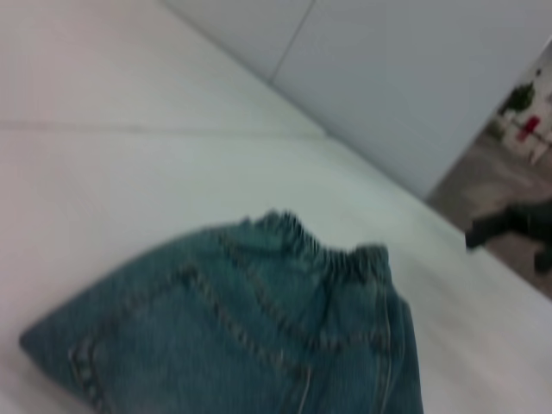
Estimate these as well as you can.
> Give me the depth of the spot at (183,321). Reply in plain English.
From where the picture was taken, the spot at (183,321) is about 317 millimeters away.
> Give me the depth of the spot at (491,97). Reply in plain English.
From where the picture was taken, the spot at (491,97) is about 806 millimeters away.
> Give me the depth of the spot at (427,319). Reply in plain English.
From where the picture was taken, the spot at (427,319) is about 533 millimeters away.
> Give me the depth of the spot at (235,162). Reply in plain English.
From where the picture was taken, the spot at (235,162) is about 628 millimeters away.
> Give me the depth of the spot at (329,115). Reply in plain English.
From where the picture was taken, the spot at (329,115) is about 966 millimeters away.
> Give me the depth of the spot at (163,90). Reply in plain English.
From where the picture was taken, the spot at (163,90) is about 715 millimeters away.
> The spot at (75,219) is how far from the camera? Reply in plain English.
The spot at (75,219) lies at roughly 391 millimeters from the camera.
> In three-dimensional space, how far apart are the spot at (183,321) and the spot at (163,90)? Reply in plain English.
distance from the spot at (183,321) to the spot at (163,90) is roughly 468 millimeters
